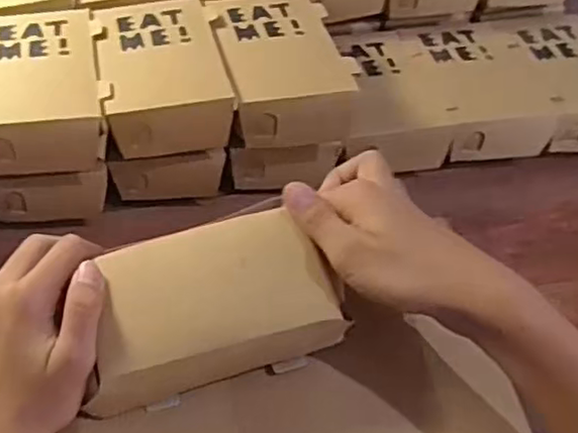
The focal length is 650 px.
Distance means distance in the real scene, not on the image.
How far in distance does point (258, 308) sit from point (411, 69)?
31.4cm

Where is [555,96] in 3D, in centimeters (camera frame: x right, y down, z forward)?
(21.7, -10.0, 58.9)

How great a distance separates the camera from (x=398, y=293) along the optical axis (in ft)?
1.087

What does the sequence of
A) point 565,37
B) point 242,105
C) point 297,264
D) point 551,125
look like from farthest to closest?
point 565,37, point 551,125, point 242,105, point 297,264

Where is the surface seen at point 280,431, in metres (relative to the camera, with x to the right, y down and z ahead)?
(-0.006, 0.123, 0.371)

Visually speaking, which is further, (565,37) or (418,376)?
(565,37)

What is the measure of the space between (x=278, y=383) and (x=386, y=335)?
0.279ft

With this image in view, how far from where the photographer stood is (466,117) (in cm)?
55.9

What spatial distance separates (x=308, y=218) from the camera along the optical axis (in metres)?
0.374

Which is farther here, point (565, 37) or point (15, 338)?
point (565, 37)

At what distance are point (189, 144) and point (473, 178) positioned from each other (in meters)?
0.253

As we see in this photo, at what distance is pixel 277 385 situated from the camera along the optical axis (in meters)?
0.388

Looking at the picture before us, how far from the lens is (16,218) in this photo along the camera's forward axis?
45.8 centimetres

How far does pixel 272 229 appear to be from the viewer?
376 millimetres

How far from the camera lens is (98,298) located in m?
0.340

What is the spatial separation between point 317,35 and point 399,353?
0.835 feet

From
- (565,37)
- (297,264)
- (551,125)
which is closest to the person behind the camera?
(297,264)

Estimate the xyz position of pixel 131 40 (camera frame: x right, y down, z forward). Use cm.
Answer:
(-12.2, -13.5, 48.9)

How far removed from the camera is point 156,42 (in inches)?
19.28

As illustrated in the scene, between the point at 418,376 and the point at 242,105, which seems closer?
the point at 418,376

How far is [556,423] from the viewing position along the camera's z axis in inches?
12.55

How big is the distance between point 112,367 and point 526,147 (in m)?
0.407

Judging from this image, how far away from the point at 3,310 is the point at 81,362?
53 mm
